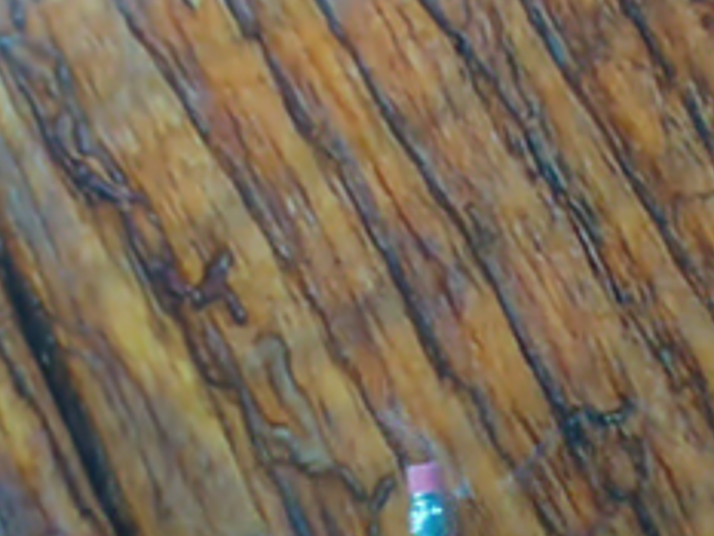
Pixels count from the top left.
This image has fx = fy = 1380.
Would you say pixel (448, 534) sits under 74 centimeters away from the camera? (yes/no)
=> yes
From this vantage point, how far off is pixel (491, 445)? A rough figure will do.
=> The camera's distance to pixel (491, 445) comes out to 34 centimeters.
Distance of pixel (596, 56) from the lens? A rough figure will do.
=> Relative to the camera, pixel (596, 56) sits at a depth of 34 centimeters.
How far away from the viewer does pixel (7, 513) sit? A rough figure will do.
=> Pixel (7, 513) sits 36 centimeters from the camera.
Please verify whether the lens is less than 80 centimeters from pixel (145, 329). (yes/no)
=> yes
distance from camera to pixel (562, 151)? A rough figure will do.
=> The photo places pixel (562, 151) at a depth of 34 centimeters.
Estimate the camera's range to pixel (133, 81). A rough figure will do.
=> From where the picture was taken, pixel (133, 81) is about 36 centimeters away.
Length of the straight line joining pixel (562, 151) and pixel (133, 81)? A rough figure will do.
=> Measured point to point, pixel (562, 151) and pixel (133, 81) are 11 centimeters apart.
